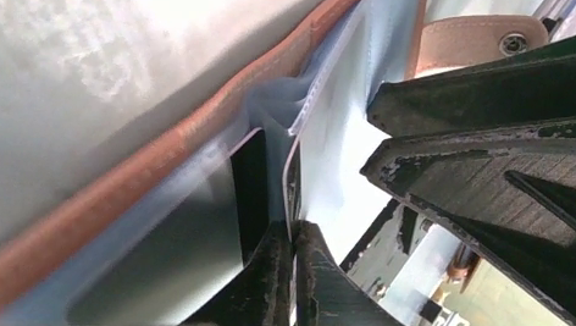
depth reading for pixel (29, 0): 3 inches.
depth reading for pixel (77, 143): 3 inches.
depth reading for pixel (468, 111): 6 inches.
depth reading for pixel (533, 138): 5 inches.
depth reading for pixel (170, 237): 5 inches.
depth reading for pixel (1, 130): 3 inches.
